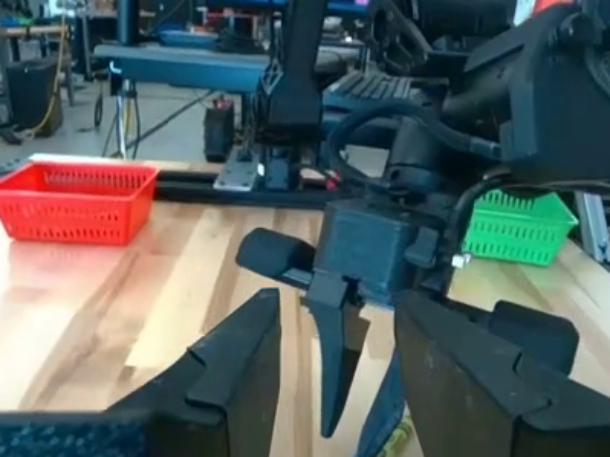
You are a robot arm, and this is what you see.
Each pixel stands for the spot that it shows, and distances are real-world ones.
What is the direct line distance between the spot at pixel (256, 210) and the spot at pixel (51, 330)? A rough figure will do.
roughly 304 millimetres
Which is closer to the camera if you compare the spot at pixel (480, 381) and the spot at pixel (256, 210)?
Closer: the spot at pixel (480, 381)
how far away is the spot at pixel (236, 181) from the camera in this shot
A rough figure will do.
It's roughly 656 millimetres from the lens.
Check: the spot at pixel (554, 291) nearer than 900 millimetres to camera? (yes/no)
Yes.
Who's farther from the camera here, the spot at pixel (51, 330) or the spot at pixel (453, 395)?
Probably the spot at pixel (51, 330).
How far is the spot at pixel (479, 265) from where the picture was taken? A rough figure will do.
Depth: 522 millimetres.
